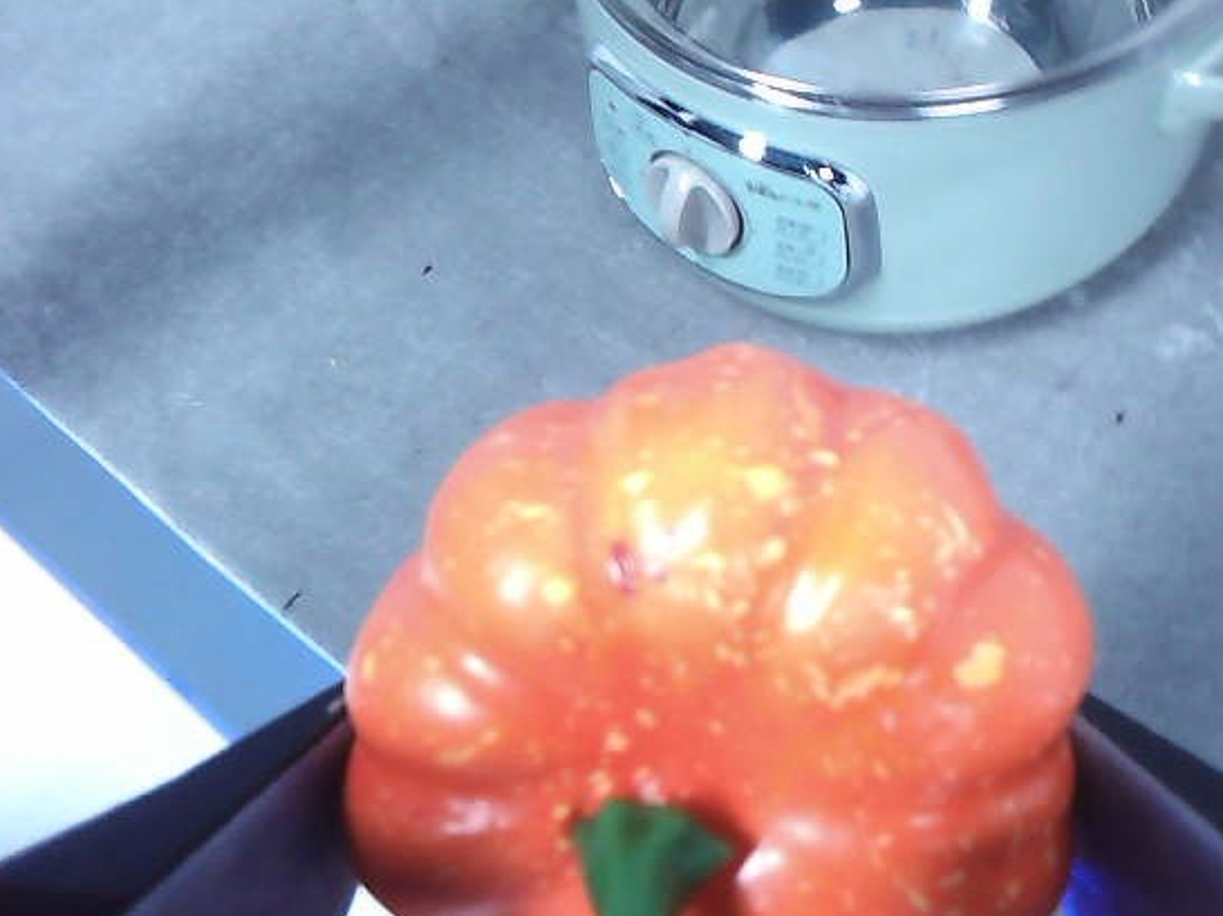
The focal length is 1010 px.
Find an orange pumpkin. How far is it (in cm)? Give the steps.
Pixel: (724, 679)
Edges: (348, 690), (1083, 690)
Apparent size = 1083 - 348 = 735 px
Real size ≈ 7.3 cm
Depth = focal length * real size / apparent size = 1010 * 7.3 / 735 = 10.0 cm
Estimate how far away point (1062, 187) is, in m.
0.326
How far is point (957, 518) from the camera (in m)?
0.096
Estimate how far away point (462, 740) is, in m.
0.097
